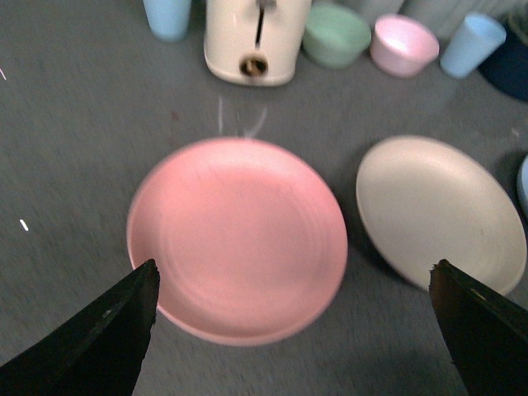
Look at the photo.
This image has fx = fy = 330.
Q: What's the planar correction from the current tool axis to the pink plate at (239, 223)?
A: Move the gripper 3.5 centimetres to the left and 13.4 centimetres down.
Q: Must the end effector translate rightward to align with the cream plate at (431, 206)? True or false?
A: true
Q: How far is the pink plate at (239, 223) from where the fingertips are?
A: roughly 26.8 centimetres
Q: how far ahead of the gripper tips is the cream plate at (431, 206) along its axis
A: Estimated 28.8 centimetres.
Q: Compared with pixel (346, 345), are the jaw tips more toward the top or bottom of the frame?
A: The jaw tips are closer to the top edge than pixel (346, 345).
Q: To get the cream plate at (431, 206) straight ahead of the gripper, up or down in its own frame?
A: Shift down.
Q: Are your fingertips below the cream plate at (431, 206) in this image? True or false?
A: True.
